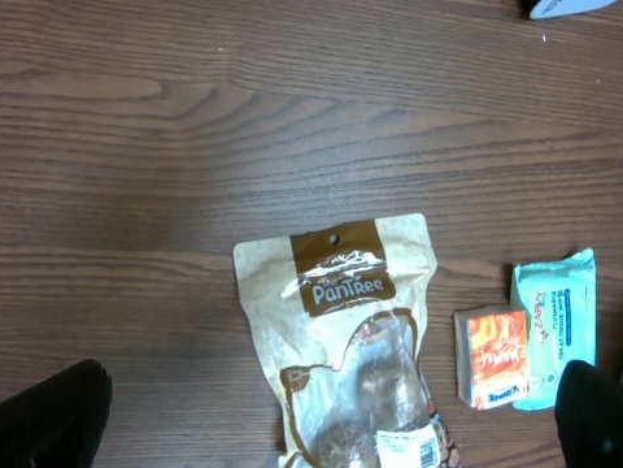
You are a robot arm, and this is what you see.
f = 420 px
The snack packet at (331, 281) — how far ahead of the fingertips along the approach axis, in centimetres? Digits only. 19.2
With respect to the gripper, is the red packet at (489, 329) located on the left or on the right? right
Compute the distance along the gripper's forward axis from the finger tips to the red packet at (489, 329). Give it in centimetres. Digits only. 19.6
